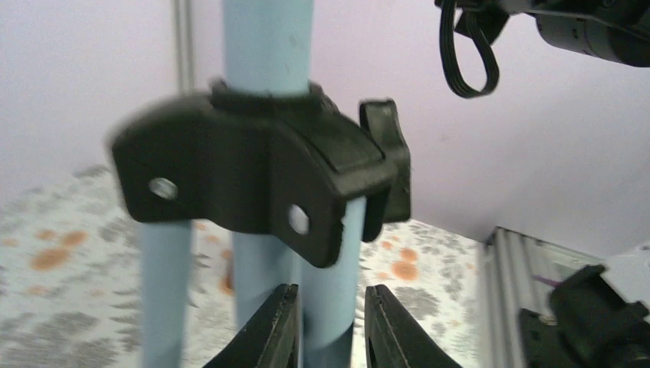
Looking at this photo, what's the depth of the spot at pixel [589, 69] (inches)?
19.5
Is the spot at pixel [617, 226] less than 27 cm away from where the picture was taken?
no
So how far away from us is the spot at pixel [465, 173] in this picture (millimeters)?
629
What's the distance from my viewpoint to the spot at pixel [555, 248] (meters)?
0.615
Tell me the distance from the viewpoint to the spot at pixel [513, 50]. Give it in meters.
0.518
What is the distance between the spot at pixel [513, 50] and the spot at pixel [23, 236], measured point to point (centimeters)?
76.7
